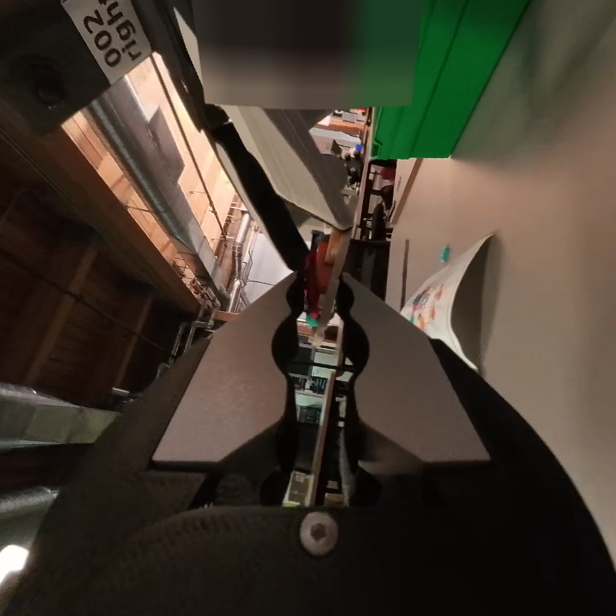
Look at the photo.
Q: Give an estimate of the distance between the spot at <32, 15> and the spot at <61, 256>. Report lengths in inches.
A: Approximately 149.5 inches
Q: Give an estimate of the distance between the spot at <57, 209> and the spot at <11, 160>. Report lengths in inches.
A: Approximately 23.5 inches
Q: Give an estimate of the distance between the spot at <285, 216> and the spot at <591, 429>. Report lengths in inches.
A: Approximately 6.8 inches
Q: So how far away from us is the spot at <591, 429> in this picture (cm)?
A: Approximately 13.7 centimeters
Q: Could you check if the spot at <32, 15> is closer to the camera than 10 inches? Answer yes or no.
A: Yes
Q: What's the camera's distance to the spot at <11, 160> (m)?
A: Approximately 2.541 meters
